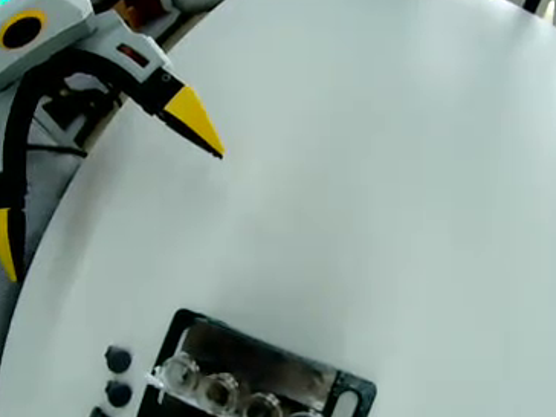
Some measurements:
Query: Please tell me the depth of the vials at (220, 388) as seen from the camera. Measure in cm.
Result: That's 13.5 centimetres.
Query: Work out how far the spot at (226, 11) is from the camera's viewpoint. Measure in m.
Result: It's roughly 0.378 metres from the lens.
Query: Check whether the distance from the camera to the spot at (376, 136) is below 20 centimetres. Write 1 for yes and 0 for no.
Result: 0
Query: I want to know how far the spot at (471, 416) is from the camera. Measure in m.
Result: It's roughly 0.147 metres from the lens.
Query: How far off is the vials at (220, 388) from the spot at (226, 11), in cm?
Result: approx 43.4 centimetres
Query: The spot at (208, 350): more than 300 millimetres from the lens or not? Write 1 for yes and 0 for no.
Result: 0
